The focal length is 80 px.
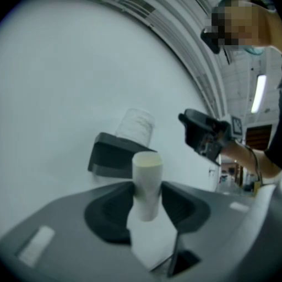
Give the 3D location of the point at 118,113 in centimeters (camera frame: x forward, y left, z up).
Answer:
(27.8, 8.0, 9.7)

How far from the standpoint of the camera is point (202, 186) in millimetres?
868

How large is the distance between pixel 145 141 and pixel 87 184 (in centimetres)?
20.4

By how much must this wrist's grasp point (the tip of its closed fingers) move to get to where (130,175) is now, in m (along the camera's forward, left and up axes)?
(0.086, 0.041, -0.033)

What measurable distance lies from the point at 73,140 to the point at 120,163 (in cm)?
15.7

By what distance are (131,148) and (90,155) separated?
125 millimetres

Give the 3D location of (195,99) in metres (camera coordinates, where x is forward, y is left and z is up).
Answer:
(0.997, -0.793, 0.606)

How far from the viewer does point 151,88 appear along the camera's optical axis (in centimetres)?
40.4

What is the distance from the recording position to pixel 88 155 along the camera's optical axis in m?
0.21

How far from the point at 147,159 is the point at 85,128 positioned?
0.21m

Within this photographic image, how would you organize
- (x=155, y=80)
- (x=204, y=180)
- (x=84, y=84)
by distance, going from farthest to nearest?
1. (x=204, y=180)
2. (x=155, y=80)
3. (x=84, y=84)

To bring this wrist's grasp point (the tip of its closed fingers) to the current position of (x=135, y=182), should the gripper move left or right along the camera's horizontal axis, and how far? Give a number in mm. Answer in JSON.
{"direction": "left", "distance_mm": 22}

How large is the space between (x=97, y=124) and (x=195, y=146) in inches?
12.07

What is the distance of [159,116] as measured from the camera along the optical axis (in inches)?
16.13

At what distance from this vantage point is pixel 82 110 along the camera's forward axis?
209 millimetres

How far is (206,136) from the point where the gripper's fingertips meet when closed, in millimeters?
192

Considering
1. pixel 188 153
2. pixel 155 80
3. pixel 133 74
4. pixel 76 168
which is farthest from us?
pixel 188 153

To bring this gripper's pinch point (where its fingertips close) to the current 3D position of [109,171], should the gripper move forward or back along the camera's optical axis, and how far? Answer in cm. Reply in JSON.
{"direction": "forward", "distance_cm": 5.7}

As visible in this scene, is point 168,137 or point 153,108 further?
point 168,137

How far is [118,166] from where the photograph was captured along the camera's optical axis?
25.6 centimetres

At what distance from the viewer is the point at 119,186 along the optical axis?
75mm

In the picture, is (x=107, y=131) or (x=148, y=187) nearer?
(x=148, y=187)

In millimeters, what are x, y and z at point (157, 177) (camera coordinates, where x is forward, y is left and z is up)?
(85, -17, -40)

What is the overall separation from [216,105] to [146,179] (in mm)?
2642

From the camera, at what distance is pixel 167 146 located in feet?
1.39

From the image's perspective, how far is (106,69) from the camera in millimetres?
257
